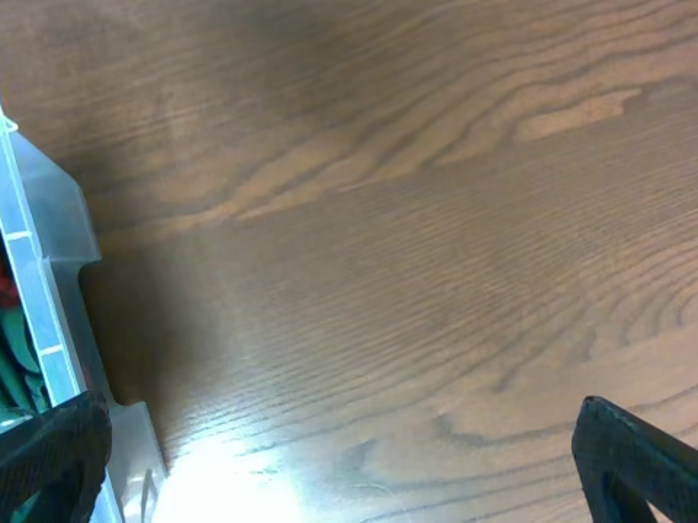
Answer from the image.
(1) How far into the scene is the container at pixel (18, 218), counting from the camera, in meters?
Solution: Somewhere near 0.20 meters.
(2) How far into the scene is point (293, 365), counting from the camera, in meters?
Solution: Somewhere near 0.34 meters.
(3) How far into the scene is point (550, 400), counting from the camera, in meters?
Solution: Somewhere near 0.37 meters.
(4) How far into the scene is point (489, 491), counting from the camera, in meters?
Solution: Somewhere near 0.36 meters.
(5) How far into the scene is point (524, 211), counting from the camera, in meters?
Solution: Somewhere near 0.38 meters.
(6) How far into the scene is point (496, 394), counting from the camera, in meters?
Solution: Somewhere near 0.36 meters.
